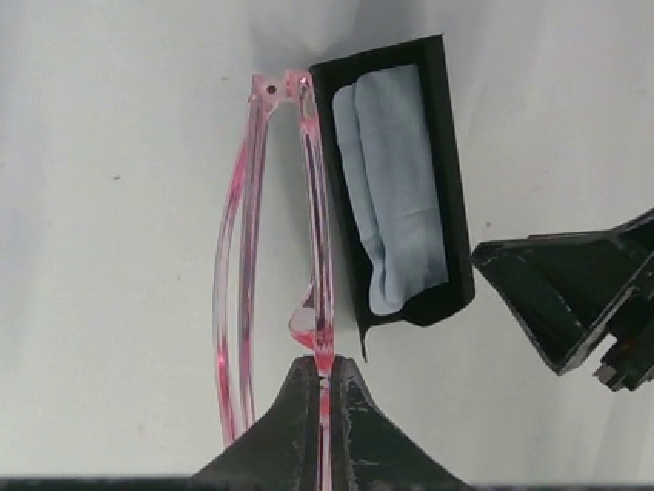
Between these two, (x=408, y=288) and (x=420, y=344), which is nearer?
(x=408, y=288)

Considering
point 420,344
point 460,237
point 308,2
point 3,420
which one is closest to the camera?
point 3,420

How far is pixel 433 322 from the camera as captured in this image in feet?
1.20

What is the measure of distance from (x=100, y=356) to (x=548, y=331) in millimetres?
208

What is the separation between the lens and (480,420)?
0.45m

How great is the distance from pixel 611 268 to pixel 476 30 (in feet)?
0.65

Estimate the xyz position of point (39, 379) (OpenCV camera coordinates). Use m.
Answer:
(-0.128, 0.059, 0.263)

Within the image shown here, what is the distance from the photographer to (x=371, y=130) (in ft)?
1.14

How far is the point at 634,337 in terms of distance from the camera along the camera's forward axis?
0.805 feet

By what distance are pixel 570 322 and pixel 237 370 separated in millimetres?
171

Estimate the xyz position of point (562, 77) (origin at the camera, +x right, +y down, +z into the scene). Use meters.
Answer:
(0.170, -0.121, 0.439)

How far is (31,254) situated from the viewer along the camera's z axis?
0.833 ft

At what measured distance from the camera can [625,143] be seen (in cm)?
50.4

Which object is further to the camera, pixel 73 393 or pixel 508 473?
pixel 508 473

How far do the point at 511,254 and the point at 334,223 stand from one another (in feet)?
0.33

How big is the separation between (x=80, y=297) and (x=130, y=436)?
75 mm

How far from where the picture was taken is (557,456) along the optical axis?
20.65 inches

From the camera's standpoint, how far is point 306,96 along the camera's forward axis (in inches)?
12.40

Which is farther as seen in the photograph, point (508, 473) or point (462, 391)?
point (508, 473)

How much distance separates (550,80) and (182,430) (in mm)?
340

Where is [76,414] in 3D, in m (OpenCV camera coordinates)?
(-0.116, 0.079, 0.274)

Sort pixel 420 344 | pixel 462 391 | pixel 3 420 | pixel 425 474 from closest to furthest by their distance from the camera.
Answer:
pixel 425 474, pixel 3 420, pixel 420 344, pixel 462 391

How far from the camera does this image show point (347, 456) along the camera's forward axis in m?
0.08
